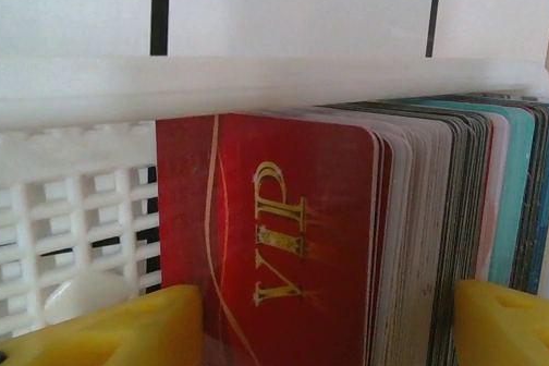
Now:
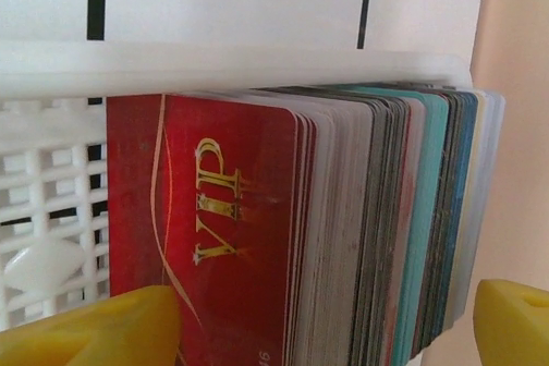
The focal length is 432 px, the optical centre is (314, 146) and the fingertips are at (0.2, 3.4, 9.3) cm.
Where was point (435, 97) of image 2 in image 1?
[519, 111]
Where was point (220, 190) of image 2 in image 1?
[283, 221]
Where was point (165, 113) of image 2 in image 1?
[218, 135]
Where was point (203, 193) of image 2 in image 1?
[263, 224]
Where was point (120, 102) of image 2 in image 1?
[170, 124]
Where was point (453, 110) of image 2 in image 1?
[540, 126]
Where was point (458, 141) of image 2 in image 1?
[544, 161]
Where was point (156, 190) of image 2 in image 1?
[210, 220]
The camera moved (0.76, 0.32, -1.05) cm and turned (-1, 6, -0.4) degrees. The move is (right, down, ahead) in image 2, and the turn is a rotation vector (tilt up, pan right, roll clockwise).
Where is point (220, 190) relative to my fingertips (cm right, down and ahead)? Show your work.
Same point in image 1: (283, 221)
Lens distortion: small
Without the rotation = (283, 221) rotated by (1, -6, 0.4) degrees = (237, 214)
Shift in y = 214 - 190 = 24 px
Pixels from centre = 214 - 146 = 68 px
Depth = (focal length * move down - pixels from centre * move ahead) / shift = (432 * 0.32 - 68 * (-1.05)) / 24 = (138.24 - (-71.4)) / 24 = 209.64 / 24 = 8.7 cm
Right of the camera = (x - centre x) * depth / focal length = (220 - 314) * 8.7 / 432 = -1.9 cm
Down from the camera = (y - centre y) * depth / focal length = (190 - 146) * 8.7 / 432 = 0.9 cm
Offset = (right, down, depth) - fingertips = (-1.9, 0.9, 8.7) - (0.2, 3.4, 9.3) = (-2.1, -2.5, -0.6) cm
If I closed now, would that point be between the fingertips? no
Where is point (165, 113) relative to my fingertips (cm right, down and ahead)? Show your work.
Same point in image 1: (218, 135)
Lens distortion: small
Without the rotation = (218, 135) rotated by (1, -6, 0.4) degrees = (169, 126)
Shift in y = 126 - 113 = 13 px
Pixels from centre = 126 - 146 = -20 px
Depth = (focal length * move down - pixels from centre * move ahead) / shift = (432 * 0.32 - (-20) * (-1.05)) / 13 = (138.24 - 21) / 13 = 117.24 / 13 = 9.0 cm
Right of the camera = (x - centre x) * depth / focal length = (165 - 314) * 9.0 / 432 = -3.1 cm
Down from the camera = (y - centre y) * depth / focal length = (113 - 146) * 9.0 / 432 = -0.7 cm
Offset = (right, down, depth) - fingertips = (-3.1, -0.7, 9.0) - (0.2, 3.4, 9.3) = (-3.3, -4.1, -0.3) cm
If I closed now, would that point be between the fingertips? no
